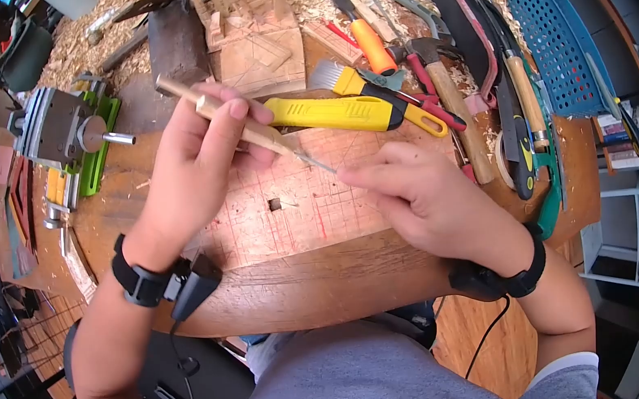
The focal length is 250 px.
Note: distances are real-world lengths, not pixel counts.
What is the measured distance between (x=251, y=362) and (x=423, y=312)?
0.350 m

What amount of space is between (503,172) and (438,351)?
1142 mm

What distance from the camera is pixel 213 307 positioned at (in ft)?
0.800

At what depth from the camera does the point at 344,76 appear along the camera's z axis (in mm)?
242

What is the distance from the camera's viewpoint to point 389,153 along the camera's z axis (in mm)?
203

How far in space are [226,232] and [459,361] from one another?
1371 mm

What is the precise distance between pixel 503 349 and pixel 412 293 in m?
1.462

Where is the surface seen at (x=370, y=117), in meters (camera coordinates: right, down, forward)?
(0.048, -0.078, 0.227)

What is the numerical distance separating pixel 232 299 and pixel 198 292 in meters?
0.060

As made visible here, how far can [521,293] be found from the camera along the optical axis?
0.160m

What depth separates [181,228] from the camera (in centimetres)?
16.1

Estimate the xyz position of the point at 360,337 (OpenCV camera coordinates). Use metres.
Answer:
(0.056, 0.190, 0.305)

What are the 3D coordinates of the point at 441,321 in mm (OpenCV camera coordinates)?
(592, 579, 999)

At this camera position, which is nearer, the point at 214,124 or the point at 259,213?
the point at 214,124

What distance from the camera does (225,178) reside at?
0.165 meters

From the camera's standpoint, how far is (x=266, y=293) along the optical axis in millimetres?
249

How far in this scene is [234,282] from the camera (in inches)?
9.80

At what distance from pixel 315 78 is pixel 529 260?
27.1 centimetres

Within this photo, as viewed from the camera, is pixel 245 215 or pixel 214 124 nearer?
pixel 214 124

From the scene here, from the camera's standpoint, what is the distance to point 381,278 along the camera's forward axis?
25.3 cm
